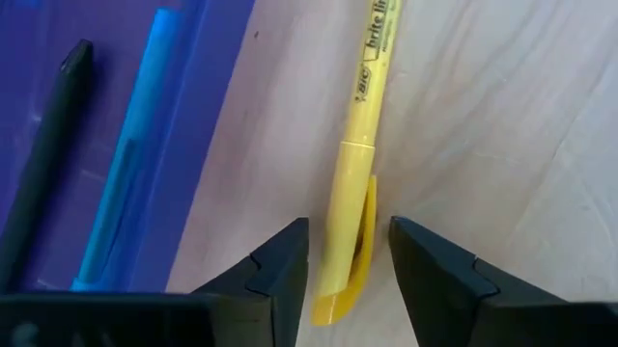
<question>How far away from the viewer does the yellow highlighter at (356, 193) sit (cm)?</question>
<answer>9.5 cm from the camera.</answer>
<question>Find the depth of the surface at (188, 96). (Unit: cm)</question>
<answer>Close to 10.6 cm.</answer>
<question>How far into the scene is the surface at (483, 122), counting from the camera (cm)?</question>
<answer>Close to 9.2 cm.</answer>
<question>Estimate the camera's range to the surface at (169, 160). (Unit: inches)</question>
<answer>4.4 in or so.</answer>
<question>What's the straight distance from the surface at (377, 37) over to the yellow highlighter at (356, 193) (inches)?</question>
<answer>1.8 in or so.</answer>
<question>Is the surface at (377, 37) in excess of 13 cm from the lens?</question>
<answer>Nope</answer>
